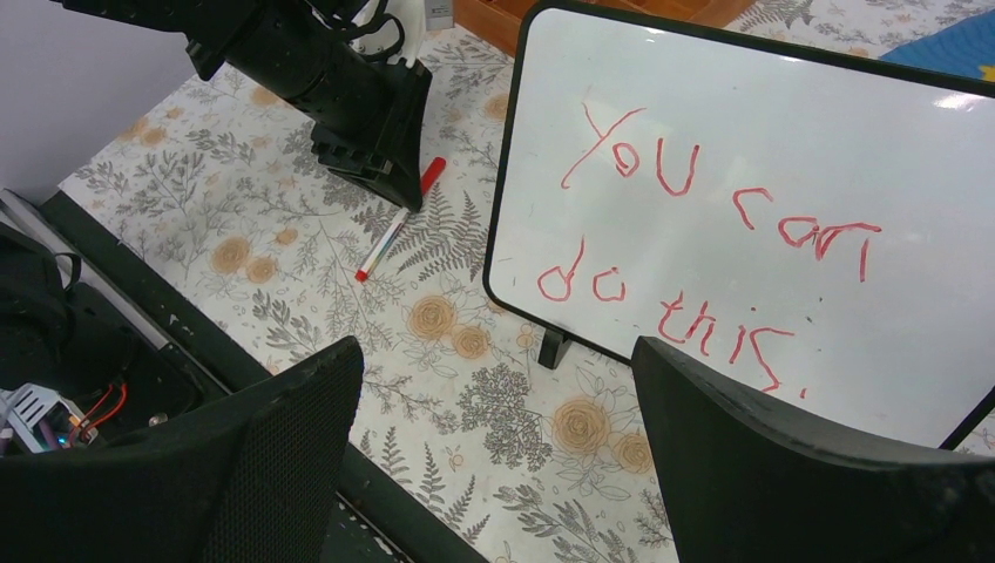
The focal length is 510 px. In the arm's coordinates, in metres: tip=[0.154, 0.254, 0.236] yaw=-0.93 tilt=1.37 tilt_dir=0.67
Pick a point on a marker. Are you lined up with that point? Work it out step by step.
Marker: at (437, 167)
Going straight down, the gripper lands at: (553, 470)
Gap right in the picture ≈ -0.095 m
Gap up in the picture ≈ 0.277 m
Picture right, in the arm's axes = (cos(yaw), sin(yaw)) = (cos(-0.93), sin(-0.93)) = (0.598, -0.802)
Picture up, in the arm's axes = (-sin(yaw), cos(yaw)) = (0.802, 0.598)
Move = gap right * picture right + gap up * picture up = -0.095 * (0.598, -0.802) + 0.277 * (0.802, 0.598) = (0.165, 0.242) m
New position = tip + move = (0.154, 0.254) + (0.165, 0.242) = (0.319, 0.496) m
Distance to move = sqrt(0.165^2 + 0.242^2) = 0.293 m
Lined up (within 0.02 m)? 0.293 >= 0.02, so no
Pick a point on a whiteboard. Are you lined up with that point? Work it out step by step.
Whiteboard: at (820, 233)
Going straight down, the gripper lands at: (553, 470)
Gap right in the picture ≈ 0.152 m
Gap up in the picture ≈ 0.092 m
Picture right, in the arm's axes = (cos(yaw), sin(yaw)) = (cos(-0.93), sin(-0.93)) = (0.598, -0.802)
Picture up, in the arm's axes = (-sin(yaw), cos(yaw)) = (0.802, 0.598)
Move = gap right * picture right + gap up * picture up = 0.152 * (0.598, -0.802) + 0.092 * (0.802, 0.598) = (0.165, -0.067) m
New position = tip + move = (0.154, 0.254) + (0.165, -0.067) = (0.319, 0.187) m
Distance to move = sqrt(0.165^2 + (-0.067)^2) = 0.178 m
Lined up (within 0.02 m)? 0.178 >= 0.02, so no
